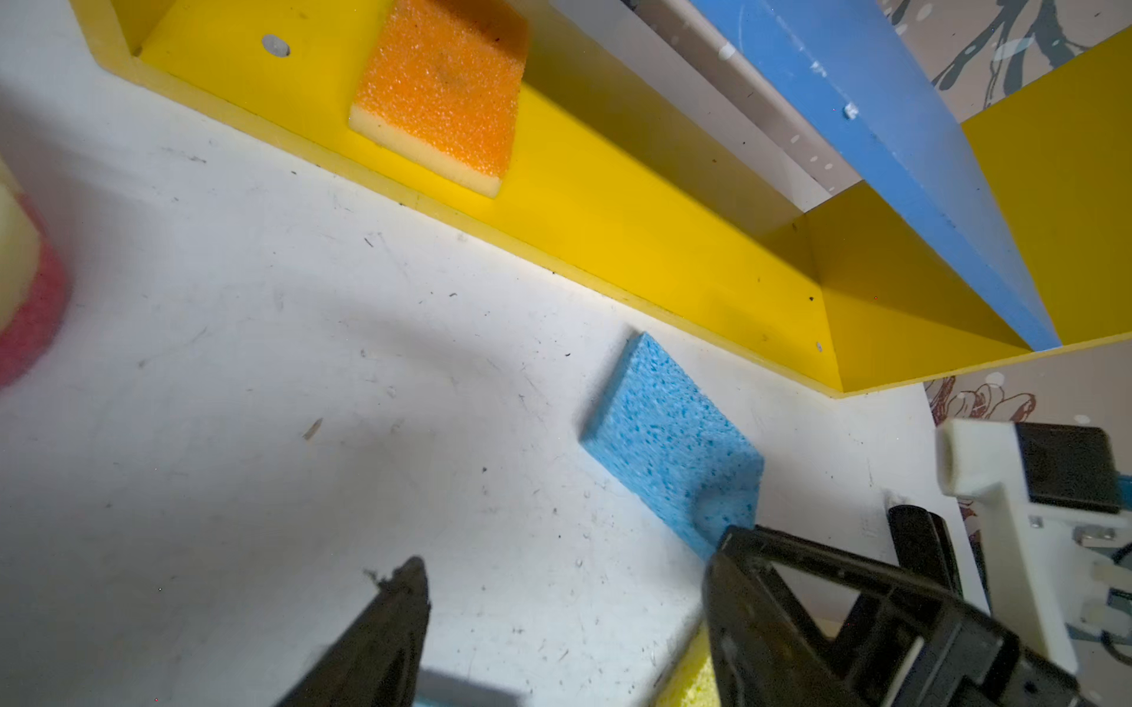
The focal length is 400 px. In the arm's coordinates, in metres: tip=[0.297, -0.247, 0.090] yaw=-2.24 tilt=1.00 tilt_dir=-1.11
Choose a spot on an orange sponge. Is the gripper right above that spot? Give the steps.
Orange sponge: pixel (434, 106)
Going straight down, the gripper lands at: (443, 555)
Offset right in the image ≈ -0.036 m
Offset up in the image ≈ 0.173 m
Image right, in the arm's axes = (cos(yaw), sin(yaw)) = (cos(-2.24), sin(-2.24)) = (-0.620, -0.784)
Image up, in the arm's axes = (-sin(yaw), cos(yaw)) = (0.784, -0.620)
Move = offset right × image right + offset up × image up = -0.036 × (-0.620, -0.784) + 0.173 × (0.784, -0.620) = (0.158, -0.079) m
New position = tip + move = (0.297, -0.247) + (0.158, -0.079) = (0.455, -0.326) m
Distance to move = √(0.158² + (-0.079)²) = 0.177 m
Lined up (within 0.02 m)? 0.177 ≥ 0.02, so no
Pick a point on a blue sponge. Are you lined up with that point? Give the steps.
Blue sponge: pixel (658, 435)
Going straight down, the gripper lands at: (443, 555)
Offset right in the image ≈ 0.106 m
Offset up in the image ≈ 0.052 m
Image right, in the arm's axes = (cos(yaw), sin(yaw)) = (cos(-2.24), sin(-2.24)) = (-0.620, -0.784)
Image up, in the arm's axes = (-sin(yaw), cos(yaw)) = (0.784, -0.620)
Move = offset right × image right + offset up × image up = 0.106 × (-0.620, -0.784) + 0.052 × (0.784, -0.620) = (-0.025, -0.115) m
New position = tip + move = (0.297, -0.247) + (-0.025, -0.115) = (0.272, -0.362) m
Distance to move = √((-0.025)² + (-0.115)²) = 0.118 m
Lined up (within 0.02 m)? 0.118 ≥ 0.02, so no
